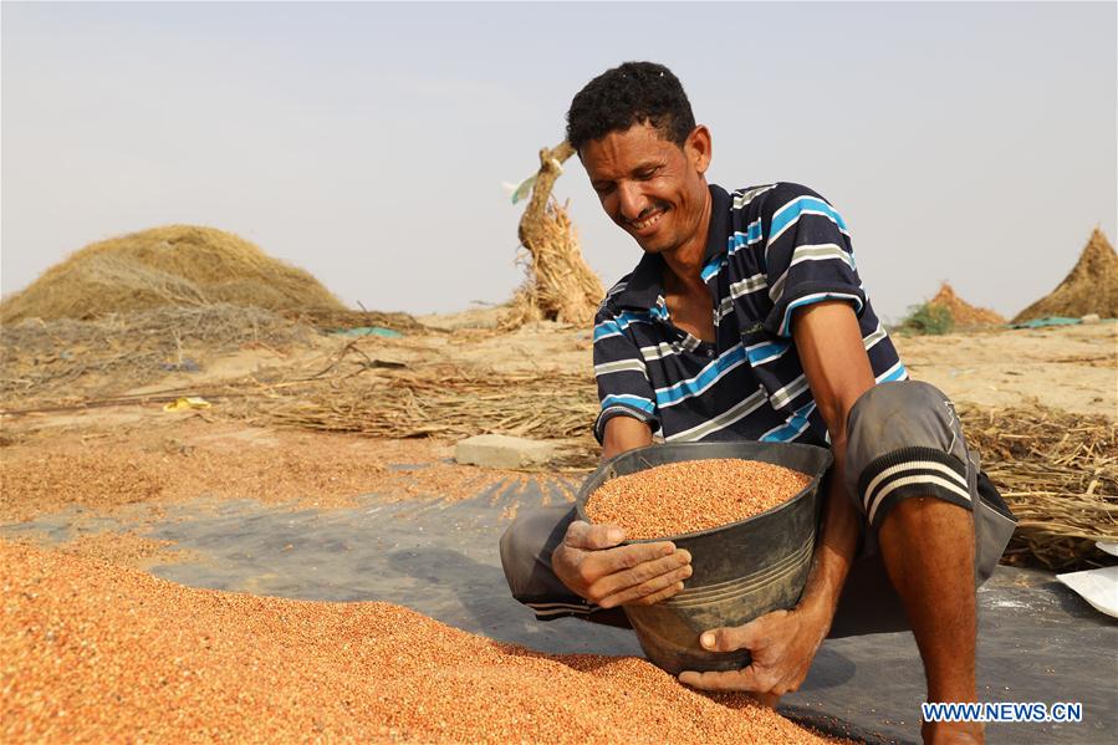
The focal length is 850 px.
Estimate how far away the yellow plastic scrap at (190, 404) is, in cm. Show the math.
Edge pixels: (163, 406), (211, 403)
Physical span: about 39.1 cm
Span in pixels = sqrt((211 - 163)^2 + (406 - 403)^2) = 48 px
Depth = focal length * physical span / span in pixels = 850 * 39.1 / 48 = 692.4 cm
